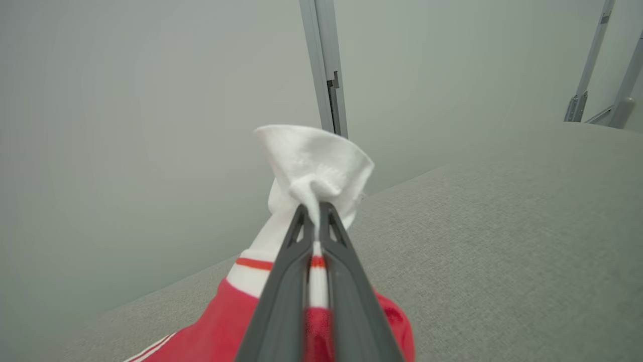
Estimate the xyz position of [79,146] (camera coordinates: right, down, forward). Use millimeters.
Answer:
(-406, -79, 391)

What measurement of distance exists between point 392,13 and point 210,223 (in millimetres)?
602

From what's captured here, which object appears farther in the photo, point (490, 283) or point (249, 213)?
point (249, 213)

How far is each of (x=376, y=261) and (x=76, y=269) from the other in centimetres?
59.4

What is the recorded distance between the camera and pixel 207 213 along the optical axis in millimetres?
535

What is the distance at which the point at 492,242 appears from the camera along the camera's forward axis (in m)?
0.262

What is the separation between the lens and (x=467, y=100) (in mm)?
700

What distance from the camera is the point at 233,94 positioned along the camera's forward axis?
45.5 cm

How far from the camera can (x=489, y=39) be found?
0.634 metres

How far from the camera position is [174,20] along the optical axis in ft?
1.222

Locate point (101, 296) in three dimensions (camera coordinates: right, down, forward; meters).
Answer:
(-0.481, 0.225, 0.512)

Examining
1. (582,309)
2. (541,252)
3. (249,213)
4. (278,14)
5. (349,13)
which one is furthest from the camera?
(249,213)

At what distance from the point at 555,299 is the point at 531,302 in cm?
2.0

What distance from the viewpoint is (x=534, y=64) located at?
73.9 centimetres

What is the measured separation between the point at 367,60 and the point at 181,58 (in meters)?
0.371

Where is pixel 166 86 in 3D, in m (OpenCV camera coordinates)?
(-0.265, -0.181, 0.407)

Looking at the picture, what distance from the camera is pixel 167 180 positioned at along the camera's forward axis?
0.473m

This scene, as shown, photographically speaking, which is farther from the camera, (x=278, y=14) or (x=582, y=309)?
(x=278, y=14)

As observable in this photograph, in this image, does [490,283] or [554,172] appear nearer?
[490,283]

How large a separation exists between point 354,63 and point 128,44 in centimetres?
41.1

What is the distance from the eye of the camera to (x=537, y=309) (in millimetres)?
195

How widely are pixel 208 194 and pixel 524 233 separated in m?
0.531

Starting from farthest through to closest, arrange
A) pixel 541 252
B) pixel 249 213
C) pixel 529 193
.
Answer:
pixel 249 213 > pixel 529 193 > pixel 541 252
